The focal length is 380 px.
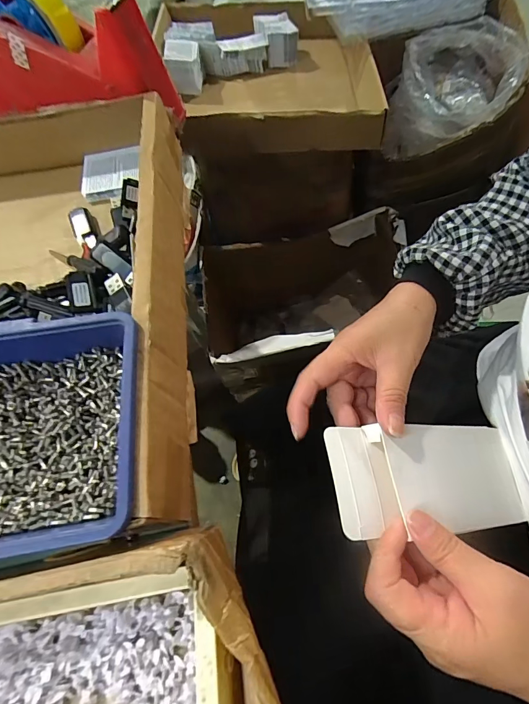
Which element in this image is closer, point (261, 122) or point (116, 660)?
point (116, 660)

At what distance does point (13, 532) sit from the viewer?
20.7cm

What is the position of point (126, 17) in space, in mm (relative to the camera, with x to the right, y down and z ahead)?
(-104, -263, 315)

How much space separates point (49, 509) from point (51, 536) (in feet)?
0.052

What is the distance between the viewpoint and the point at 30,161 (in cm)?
38.5

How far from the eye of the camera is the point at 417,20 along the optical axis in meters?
0.603

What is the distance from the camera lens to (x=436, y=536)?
19.6 cm

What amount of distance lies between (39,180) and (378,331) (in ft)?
1.197

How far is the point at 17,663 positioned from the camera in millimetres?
199

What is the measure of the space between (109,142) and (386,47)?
0.557 meters

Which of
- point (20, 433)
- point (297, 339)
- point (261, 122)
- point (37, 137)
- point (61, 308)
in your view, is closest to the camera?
point (20, 433)

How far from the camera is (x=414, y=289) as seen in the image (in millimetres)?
271

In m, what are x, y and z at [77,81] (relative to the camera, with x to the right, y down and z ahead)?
(-0.156, -0.234, 0.353)

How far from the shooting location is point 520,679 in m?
0.159

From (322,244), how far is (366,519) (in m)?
0.696

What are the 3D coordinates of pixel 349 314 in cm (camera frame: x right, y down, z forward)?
(21.0, -8.7, 86.5)

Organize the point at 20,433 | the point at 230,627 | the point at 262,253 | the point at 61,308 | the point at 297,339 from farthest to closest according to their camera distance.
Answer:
the point at 262,253, the point at 297,339, the point at 61,308, the point at 20,433, the point at 230,627

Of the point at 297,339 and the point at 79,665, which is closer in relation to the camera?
the point at 79,665

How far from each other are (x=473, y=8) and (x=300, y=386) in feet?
2.563

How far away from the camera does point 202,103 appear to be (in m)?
0.664

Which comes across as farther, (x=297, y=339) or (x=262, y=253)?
(x=262, y=253)

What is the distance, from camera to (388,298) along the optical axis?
10.95 inches

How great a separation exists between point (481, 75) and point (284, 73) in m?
0.382
